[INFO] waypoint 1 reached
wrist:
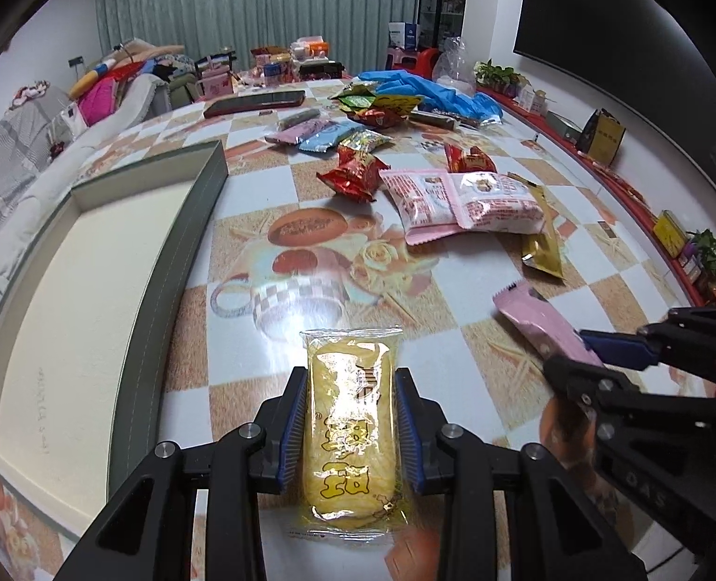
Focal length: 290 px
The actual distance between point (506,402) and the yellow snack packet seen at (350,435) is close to 8 centimeters.
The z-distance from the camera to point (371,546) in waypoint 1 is 8 centimeters.
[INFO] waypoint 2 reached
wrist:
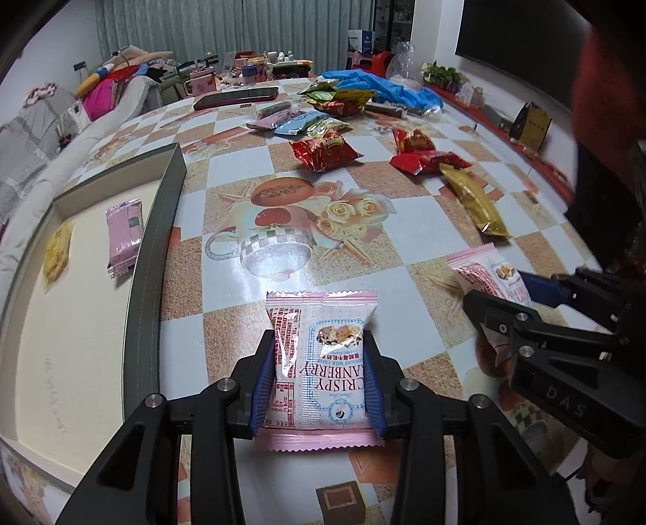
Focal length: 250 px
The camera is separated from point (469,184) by 19 centimeters.
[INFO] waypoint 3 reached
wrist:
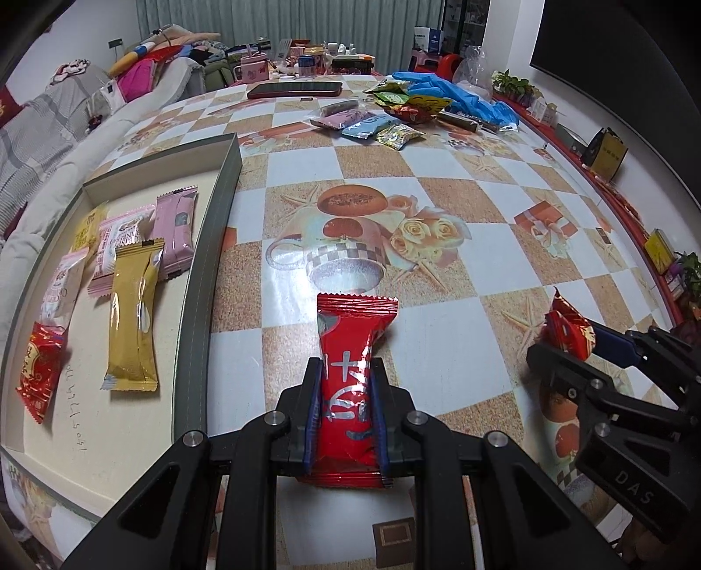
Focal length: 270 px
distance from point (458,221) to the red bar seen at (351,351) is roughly 14 centimeters
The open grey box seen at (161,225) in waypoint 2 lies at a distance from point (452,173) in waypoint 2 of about 26 centimeters.
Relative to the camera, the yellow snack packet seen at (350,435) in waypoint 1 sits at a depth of 10 centimeters.
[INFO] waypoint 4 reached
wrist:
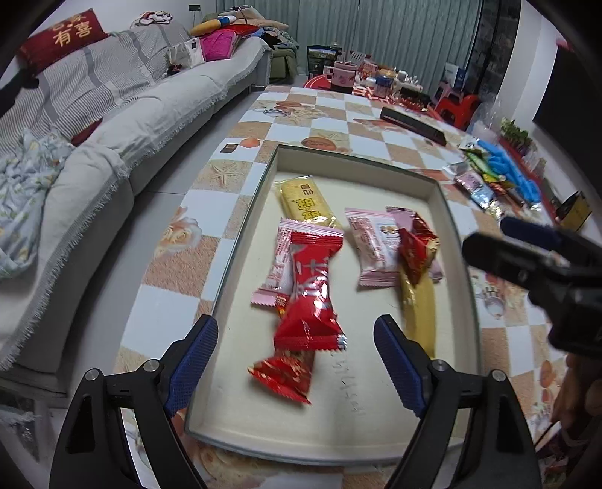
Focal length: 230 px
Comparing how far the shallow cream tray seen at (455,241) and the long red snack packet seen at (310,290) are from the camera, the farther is the shallow cream tray.
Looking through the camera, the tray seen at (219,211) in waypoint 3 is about 16 centimeters away.
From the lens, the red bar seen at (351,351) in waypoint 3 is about 11 centimeters away.
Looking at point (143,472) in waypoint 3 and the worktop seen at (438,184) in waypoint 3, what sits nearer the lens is point (143,472) in waypoint 3.
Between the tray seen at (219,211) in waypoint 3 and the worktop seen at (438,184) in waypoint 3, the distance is 18 centimeters.
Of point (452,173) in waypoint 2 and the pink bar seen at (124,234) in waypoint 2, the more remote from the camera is point (452,173) in waypoint 2.
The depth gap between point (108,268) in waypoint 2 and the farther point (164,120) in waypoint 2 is 21 centimeters.
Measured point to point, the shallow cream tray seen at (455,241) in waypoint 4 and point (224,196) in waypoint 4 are 25 centimeters apart.
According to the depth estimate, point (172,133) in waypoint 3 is 29 centimeters from the camera.
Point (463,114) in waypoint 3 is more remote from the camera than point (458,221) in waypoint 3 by 13 centimeters.
